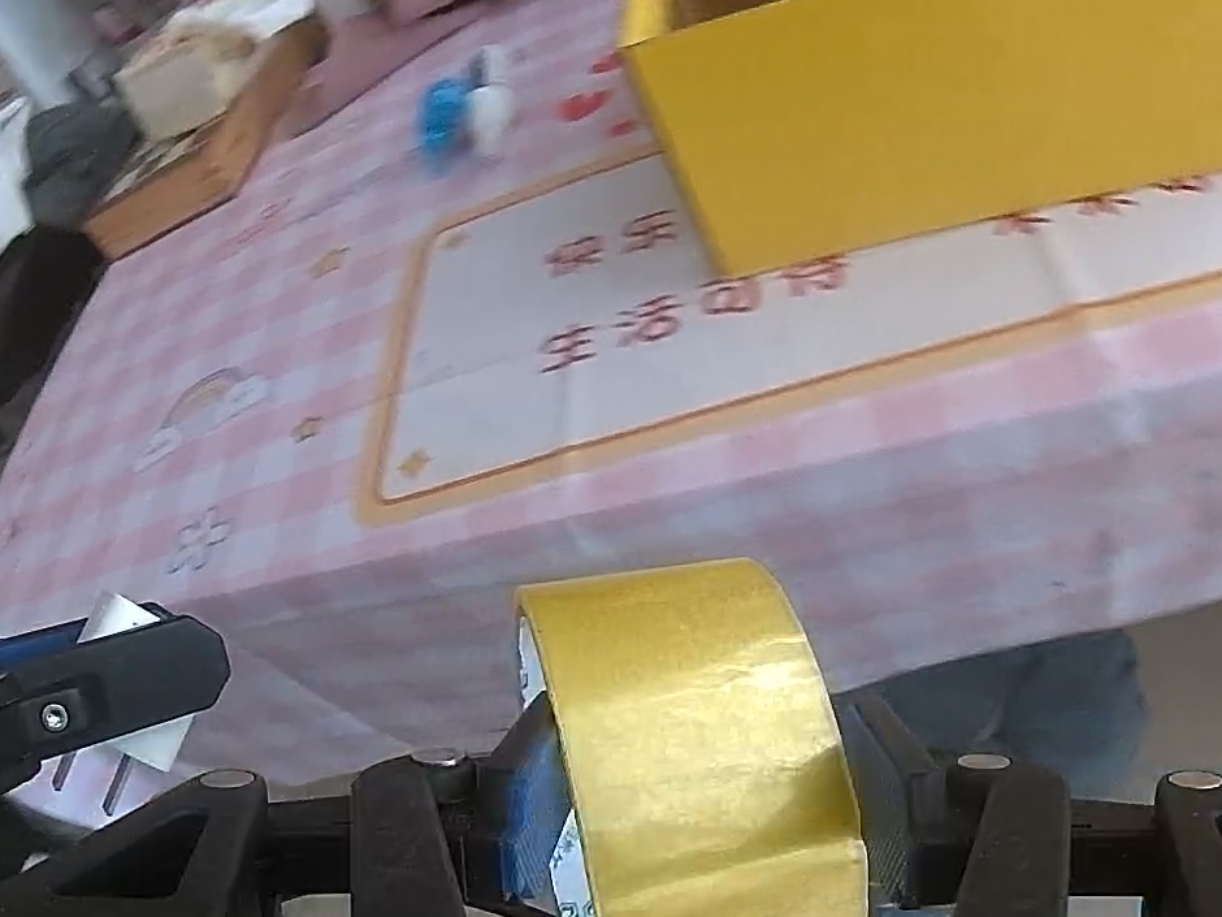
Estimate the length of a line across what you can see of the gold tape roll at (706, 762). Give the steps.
True size ≈ 3.4 cm
Edge pixels: (576, 812), (840, 745)
Apparent size = √((840 − 576)² + (812 − 745)²) = 272 px
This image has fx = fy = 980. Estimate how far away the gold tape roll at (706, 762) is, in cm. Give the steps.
Distance = focal length × true size ÷ apparent size = 980 × 3.4 ÷ 272 = 12.2 cm
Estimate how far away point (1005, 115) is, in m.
0.340
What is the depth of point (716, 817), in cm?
11.4
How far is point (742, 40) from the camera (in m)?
0.316
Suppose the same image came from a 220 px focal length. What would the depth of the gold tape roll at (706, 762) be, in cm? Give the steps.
Distance = focal length × true size ÷ apparent size = 220 × 3.4 ÷ 272 = 2.8 cm
